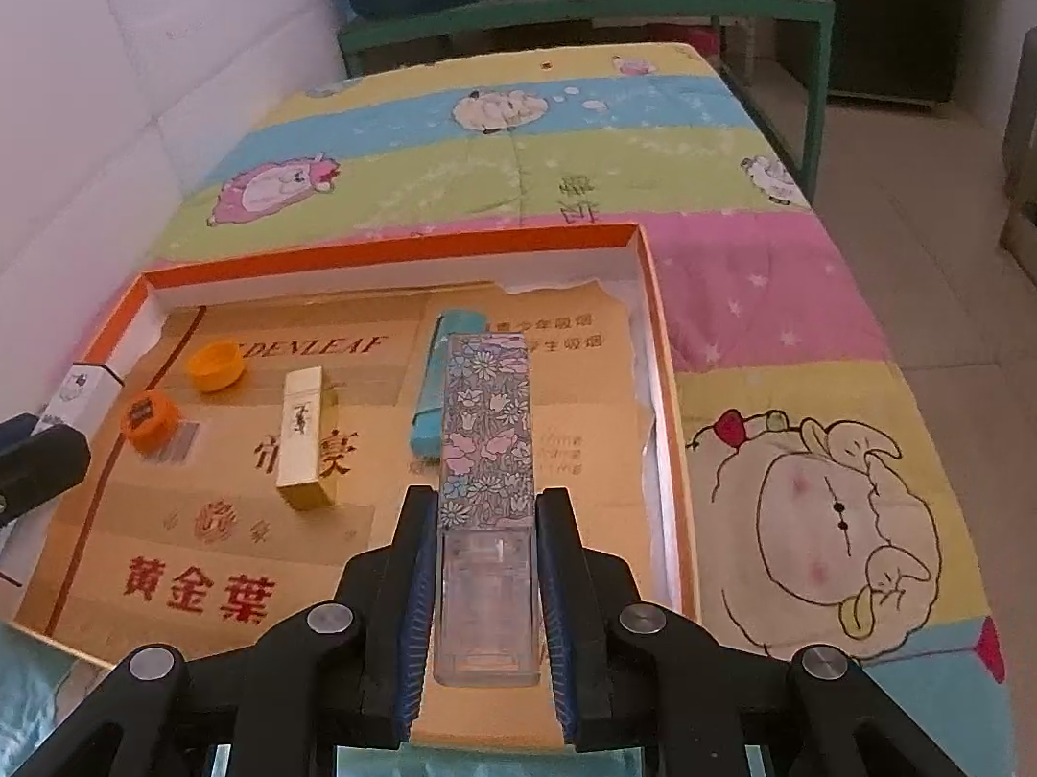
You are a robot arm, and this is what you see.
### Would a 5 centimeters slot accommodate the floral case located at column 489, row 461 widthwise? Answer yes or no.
Yes.

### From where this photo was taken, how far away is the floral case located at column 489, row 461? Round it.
About 12 centimeters.

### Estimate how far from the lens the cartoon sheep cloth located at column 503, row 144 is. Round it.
About 44 centimeters.

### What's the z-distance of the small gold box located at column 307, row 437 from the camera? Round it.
About 22 centimeters.

